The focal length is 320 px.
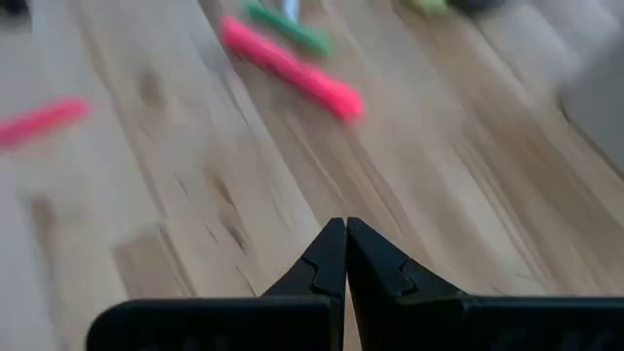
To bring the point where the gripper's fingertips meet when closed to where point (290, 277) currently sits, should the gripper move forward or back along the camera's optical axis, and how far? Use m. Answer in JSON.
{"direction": "back", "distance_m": 0.044}

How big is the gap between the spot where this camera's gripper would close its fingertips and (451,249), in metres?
0.119

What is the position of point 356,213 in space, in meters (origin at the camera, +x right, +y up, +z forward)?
(0.025, -0.024, 0.209)

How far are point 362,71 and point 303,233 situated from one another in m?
0.127

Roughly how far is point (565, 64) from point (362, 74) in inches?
5.76

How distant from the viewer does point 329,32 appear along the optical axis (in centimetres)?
24.8

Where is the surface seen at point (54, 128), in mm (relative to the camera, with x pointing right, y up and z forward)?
(-204, 37, 241)

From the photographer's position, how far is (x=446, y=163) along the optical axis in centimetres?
21.3

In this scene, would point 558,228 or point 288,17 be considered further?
point 288,17

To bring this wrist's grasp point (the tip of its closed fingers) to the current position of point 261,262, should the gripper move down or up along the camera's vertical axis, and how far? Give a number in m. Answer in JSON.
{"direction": "down", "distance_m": 0.037}

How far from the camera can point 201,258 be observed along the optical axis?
8.15 inches

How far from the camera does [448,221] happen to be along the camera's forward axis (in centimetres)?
20.3

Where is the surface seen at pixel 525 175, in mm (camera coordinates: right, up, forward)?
(137, 0, 208)

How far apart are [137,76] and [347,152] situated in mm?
178

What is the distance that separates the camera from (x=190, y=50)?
0.252m

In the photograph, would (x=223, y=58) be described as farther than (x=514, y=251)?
Yes

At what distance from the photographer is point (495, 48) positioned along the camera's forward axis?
0.234 metres

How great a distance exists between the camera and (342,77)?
235 mm

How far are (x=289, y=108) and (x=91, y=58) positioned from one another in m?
0.174

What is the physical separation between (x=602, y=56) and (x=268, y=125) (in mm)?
246

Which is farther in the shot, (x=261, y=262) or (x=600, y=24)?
(x=600, y=24)

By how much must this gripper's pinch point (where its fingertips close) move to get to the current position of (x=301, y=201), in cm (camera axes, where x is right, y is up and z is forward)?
(-2.2, 0.2, 10.4)

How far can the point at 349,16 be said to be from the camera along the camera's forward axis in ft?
0.822

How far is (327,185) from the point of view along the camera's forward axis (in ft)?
0.704

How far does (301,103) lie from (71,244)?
0.188 metres
